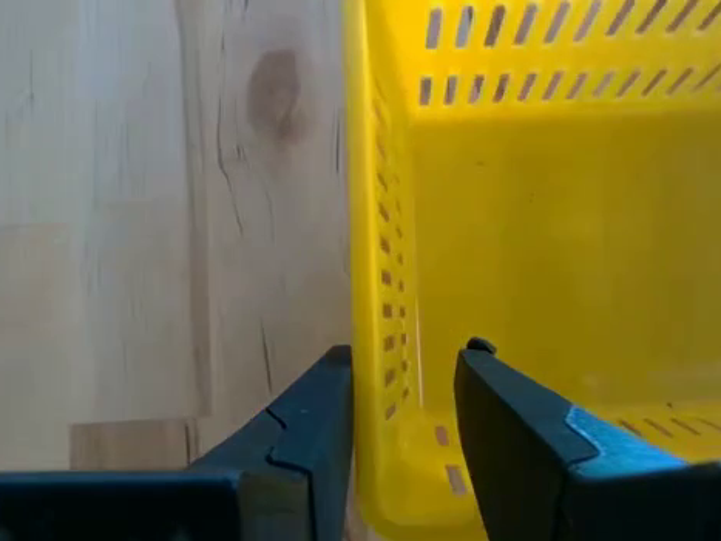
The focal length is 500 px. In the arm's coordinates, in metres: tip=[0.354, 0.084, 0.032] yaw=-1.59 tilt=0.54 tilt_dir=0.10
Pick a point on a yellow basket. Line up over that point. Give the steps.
Yellow basket: pixel (599, 138)
Spot straight below the gripper: (405, 367)
Error right in the image ≈ 0.061 m
Error up in the image ≈ 0.069 m
Image right, in the arm's axes = (cos(yaw), sin(yaw)) = (cos(-1.59), sin(-1.59)) = (-0.019, -1.000)
Image up, in the arm's axes = (-sin(yaw), cos(yaw)) = (1.000, -0.019)
Move = error right · image right + error up · image up = 0.061 · (-0.019, -1.000) + 0.069 · (1.000, -0.019) = (0.068, -0.062) m
Goal = tip + move = (0.354, 0.084) + (0.068, -0.062) = (0.422, 0.022) m
Distance to move = √(0.068² + (-0.062)²) = 0.092 m
Lined up before the move (within 0.02 m)? 0.092 ≥ 0.02, so no
